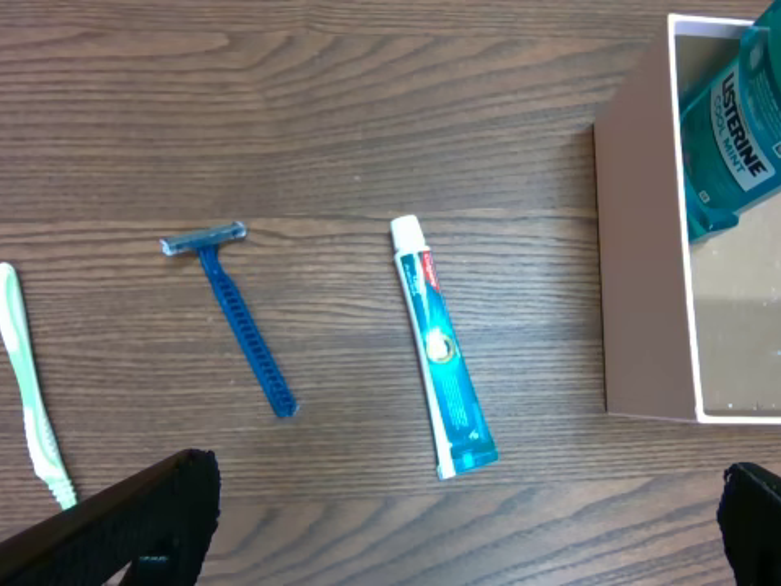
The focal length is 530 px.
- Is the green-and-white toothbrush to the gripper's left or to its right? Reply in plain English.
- For alignment with the green-and-white toothbrush, the direction of travel is left.
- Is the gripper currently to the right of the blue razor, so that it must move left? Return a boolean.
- True
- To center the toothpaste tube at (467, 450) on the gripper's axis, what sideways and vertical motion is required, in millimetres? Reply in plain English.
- To center the toothpaste tube at (467, 450) on the tool axis, the gripper moves 1 millimeter right and 129 millimeters down.
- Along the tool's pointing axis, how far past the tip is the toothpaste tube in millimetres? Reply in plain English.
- The axial distance from the jaws to the toothpaste tube is 149 millimeters.
